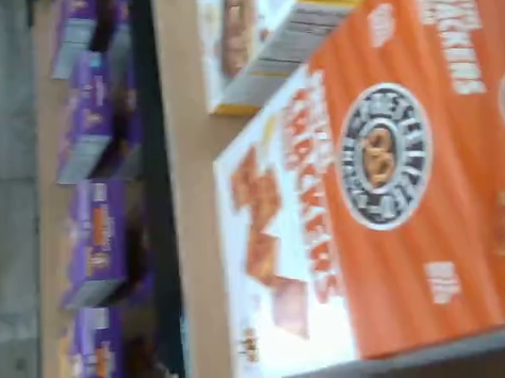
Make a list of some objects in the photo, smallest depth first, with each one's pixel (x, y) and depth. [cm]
purple snack box: [96, 348]; 78.1 cm
purple snack box: [97, 265]; 82.4 cm
purple snack box: [87, 133]; 90.2 cm

